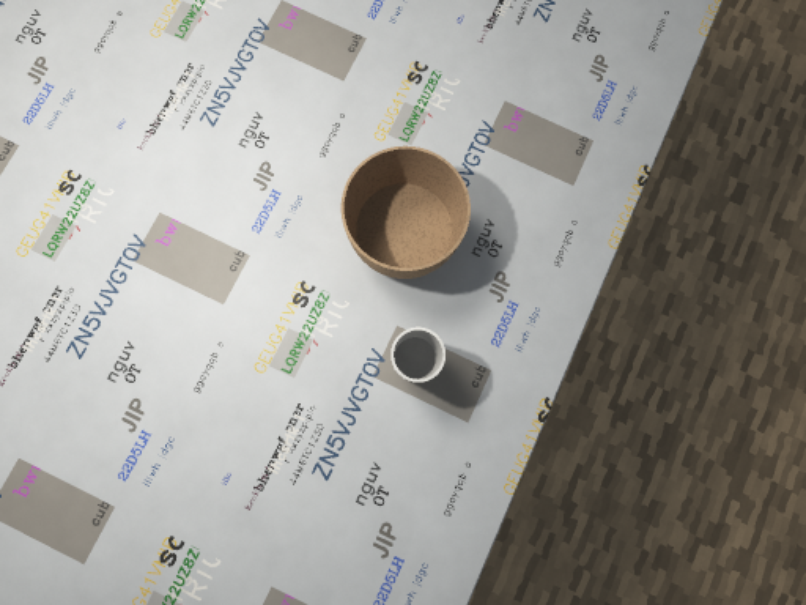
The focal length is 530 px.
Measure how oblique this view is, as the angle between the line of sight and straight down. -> 9 deg
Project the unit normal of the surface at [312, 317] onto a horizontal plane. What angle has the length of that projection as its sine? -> 0 deg
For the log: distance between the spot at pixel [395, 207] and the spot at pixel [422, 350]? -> 0.161 m
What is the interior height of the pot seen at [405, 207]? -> 0.073 m
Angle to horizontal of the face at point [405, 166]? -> 85 deg
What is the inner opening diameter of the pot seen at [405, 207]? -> 0.119 m
